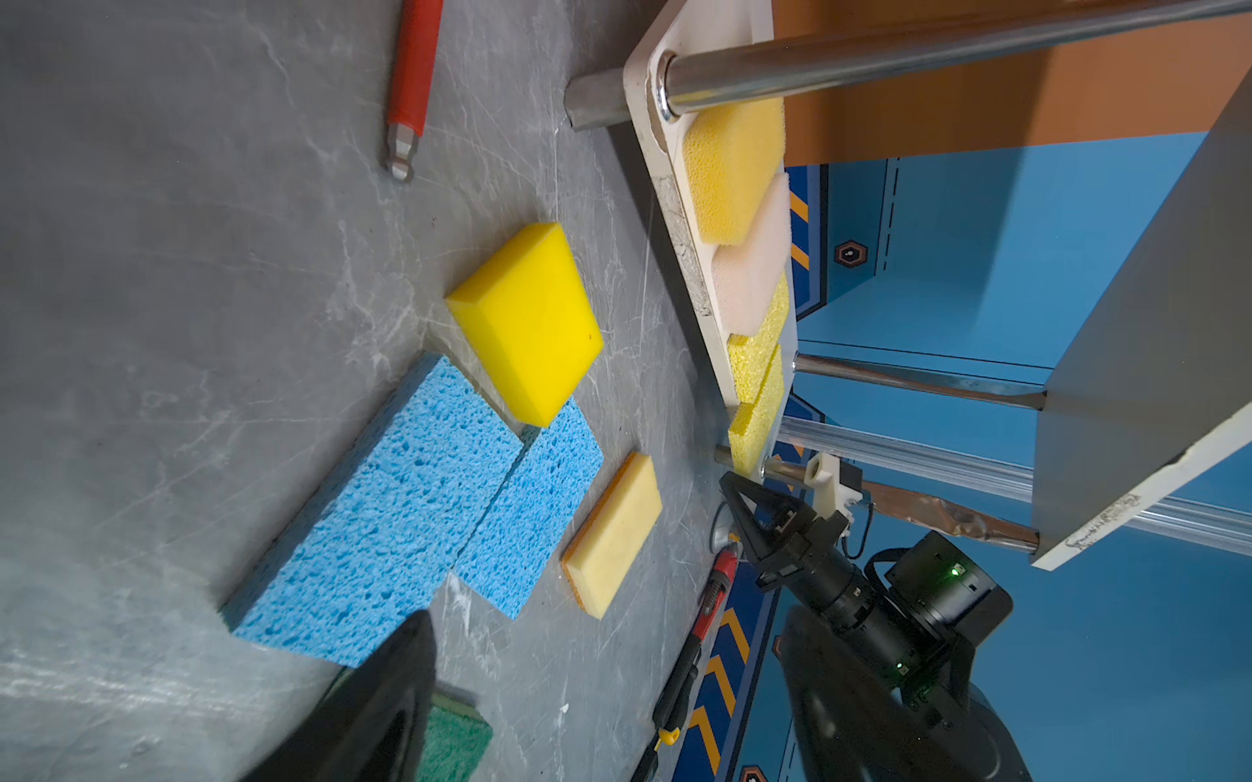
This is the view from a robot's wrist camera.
<question>By the rule that equal-sized things look smaller with distance, which of two equal-sized objects at these positions would seem largest, the bright yellow sponge at pixel (750,348) or the yellow foam sponge at pixel (519,307)?</question>
<answer>the yellow foam sponge</answer>
<question>In a horizontally flipped copy of this photo, is the yellow foam sponge at pixel (519,307) to the left or right of the bright yellow sponge at pixel (750,348)?</question>
<answer>right</answer>
<question>If the photo were rotated 180 degrees, would the yellow foam sponge at pixel (519,307) be to the left or right of the bright yellow sponge at pixel (750,348)?</question>
<answer>right</answer>
